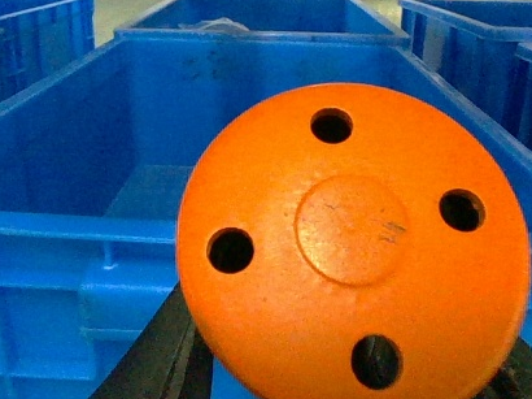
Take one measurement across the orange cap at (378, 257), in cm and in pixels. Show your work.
Real size ≈ 4.4 cm
Edge pixels: (178, 257), (528, 257)
Apparent size = 528 - 178 = 350 px
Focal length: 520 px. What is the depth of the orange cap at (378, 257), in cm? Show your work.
Depth = focal length * real size / apparent size = 520 * 4.4 / 350 = 6.5 cm
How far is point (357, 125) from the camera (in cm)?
6.7
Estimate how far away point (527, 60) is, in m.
0.56
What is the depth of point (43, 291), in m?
0.21
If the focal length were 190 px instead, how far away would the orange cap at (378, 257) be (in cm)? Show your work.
Depth = focal length * real size / apparent size = 190 * 4.4 / 350 = 2.4 cm
